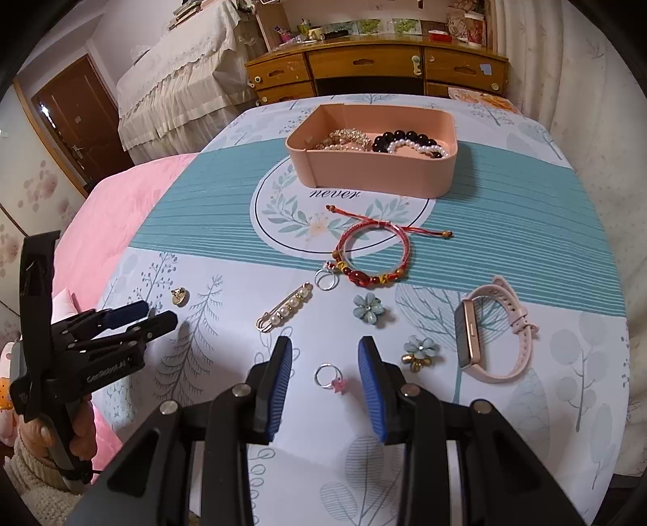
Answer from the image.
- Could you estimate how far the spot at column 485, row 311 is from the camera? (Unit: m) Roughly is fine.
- About 0.15 m.
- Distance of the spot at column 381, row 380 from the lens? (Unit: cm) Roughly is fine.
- About 8 cm.
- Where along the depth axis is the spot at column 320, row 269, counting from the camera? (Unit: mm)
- About 201 mm.
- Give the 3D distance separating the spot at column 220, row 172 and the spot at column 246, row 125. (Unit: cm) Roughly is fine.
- About 18 cm.
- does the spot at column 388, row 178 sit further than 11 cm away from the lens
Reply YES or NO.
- YES.
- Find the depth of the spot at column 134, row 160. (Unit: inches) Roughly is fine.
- About 64 in.
